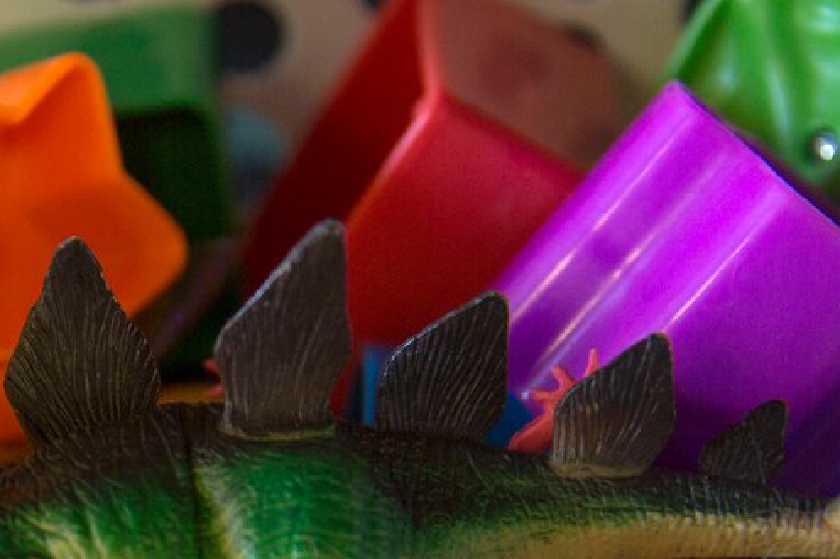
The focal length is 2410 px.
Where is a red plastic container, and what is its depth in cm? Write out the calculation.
Position in the image: (440, 149)
Edge pixels: (256, 284), (543, 19)
Size in pixels = √((543 − 256)² + (284 − 19)²) = 391 px
True size ≈ 5.5 cm
Depth = focal length × true size ÷ size in pixels = 2410 × 5.5 ÷ 391 = 33.9 cm
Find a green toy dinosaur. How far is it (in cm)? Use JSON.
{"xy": [244, 542], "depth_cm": 26.1}
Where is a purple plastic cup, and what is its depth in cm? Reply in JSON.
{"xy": [729, 298], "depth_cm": 29.1}
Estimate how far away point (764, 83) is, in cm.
32.6
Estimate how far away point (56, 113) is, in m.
0.322
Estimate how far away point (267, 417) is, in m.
0.270
